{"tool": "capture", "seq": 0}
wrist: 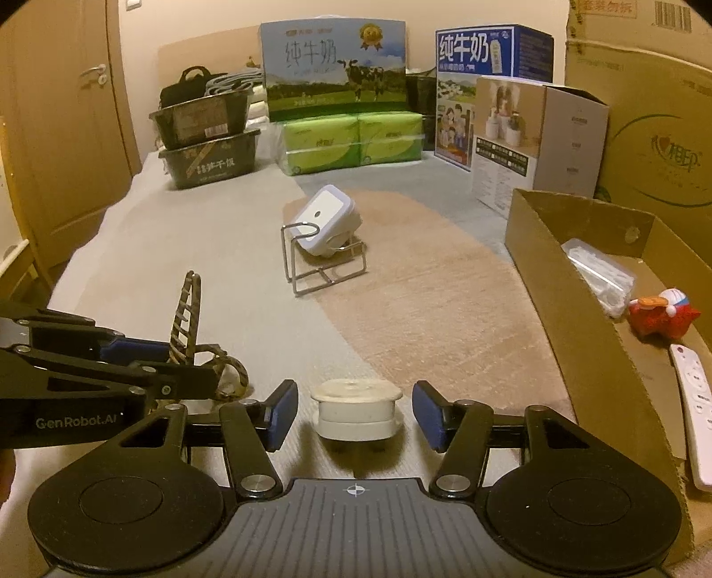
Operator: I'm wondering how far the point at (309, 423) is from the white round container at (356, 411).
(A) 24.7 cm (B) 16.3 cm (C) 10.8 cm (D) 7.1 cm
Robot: (D) 7.1 cm
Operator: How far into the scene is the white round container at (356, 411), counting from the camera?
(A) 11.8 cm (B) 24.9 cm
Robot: (A) 11.8 cm
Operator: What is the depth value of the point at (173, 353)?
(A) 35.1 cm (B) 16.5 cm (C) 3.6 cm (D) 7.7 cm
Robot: (B) 16.5 cm
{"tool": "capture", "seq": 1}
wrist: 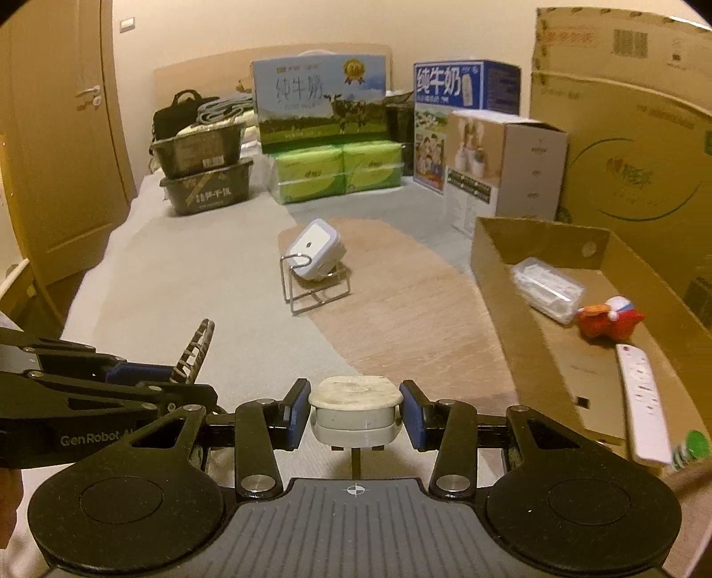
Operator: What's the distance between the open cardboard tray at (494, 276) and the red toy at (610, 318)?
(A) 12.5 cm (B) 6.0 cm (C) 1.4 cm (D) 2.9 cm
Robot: (A) 12.5 cm
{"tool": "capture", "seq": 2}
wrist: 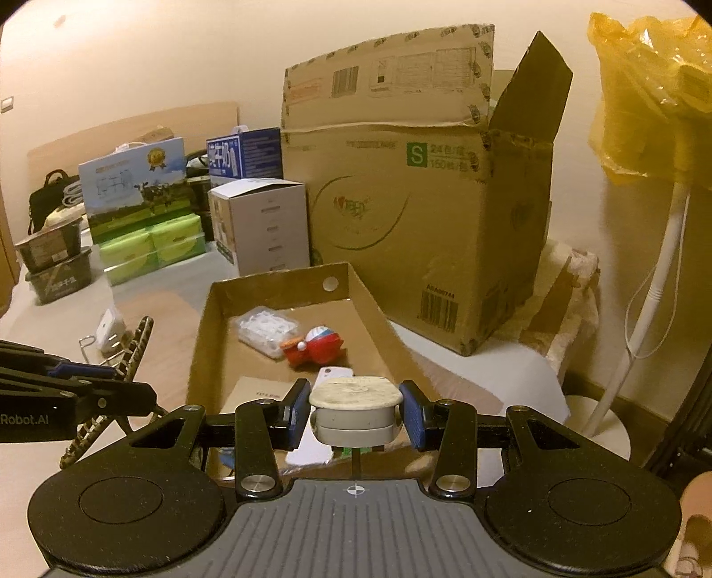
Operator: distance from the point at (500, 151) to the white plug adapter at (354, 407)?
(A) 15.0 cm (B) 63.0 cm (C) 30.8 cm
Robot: (C) 30.8 cm
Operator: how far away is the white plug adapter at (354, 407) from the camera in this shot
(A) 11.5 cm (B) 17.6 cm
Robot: (A) 11.5 cm
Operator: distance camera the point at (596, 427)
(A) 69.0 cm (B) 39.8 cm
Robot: (A) 69.0 cm
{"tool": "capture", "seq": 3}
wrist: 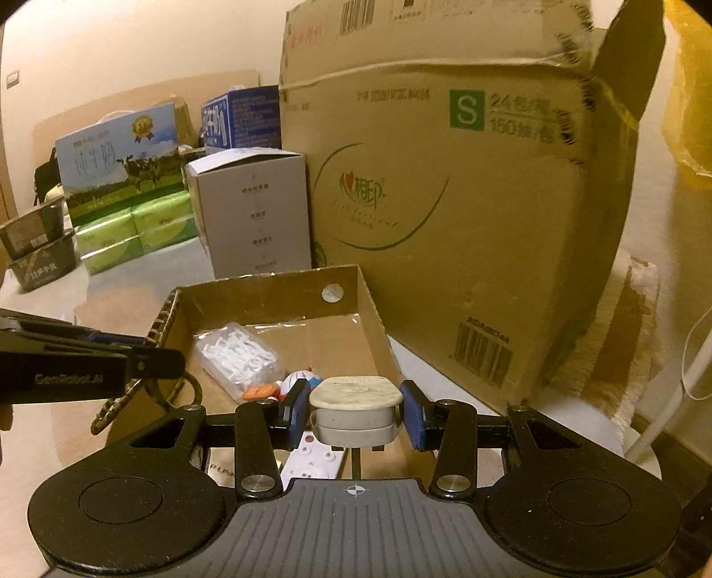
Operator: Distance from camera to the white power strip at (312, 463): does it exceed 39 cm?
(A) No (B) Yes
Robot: (A) No
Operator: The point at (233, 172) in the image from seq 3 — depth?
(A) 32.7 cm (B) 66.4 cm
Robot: (A) 32.7 cm
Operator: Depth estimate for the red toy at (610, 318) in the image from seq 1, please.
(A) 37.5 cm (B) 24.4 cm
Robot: (B) 24.4 cm
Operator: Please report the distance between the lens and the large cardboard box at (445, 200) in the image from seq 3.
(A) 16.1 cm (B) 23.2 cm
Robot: (B) 23.2 cm
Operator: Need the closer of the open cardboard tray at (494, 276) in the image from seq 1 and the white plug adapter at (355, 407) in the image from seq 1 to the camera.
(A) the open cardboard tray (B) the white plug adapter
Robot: (B) the white plug adapter
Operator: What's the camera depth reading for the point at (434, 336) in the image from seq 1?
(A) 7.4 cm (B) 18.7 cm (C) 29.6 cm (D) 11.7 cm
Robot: (C) 29.6 cm
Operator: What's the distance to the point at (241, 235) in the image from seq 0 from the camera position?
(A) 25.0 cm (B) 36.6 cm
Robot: (B) 36.6 cm
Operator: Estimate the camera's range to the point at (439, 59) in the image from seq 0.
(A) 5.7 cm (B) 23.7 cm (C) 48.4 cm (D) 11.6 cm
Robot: (C) 48.4 cm
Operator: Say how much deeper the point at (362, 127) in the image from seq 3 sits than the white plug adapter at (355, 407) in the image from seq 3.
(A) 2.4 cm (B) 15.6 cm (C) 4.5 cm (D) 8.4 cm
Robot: (B) 15.6 cm
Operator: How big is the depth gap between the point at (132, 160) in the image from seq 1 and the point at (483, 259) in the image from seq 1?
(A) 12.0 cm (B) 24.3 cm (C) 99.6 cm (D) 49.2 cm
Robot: (C) 99.6 cm
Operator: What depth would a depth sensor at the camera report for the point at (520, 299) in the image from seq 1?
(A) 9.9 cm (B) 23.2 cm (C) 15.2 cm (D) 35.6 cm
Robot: (B) 23.2 cm
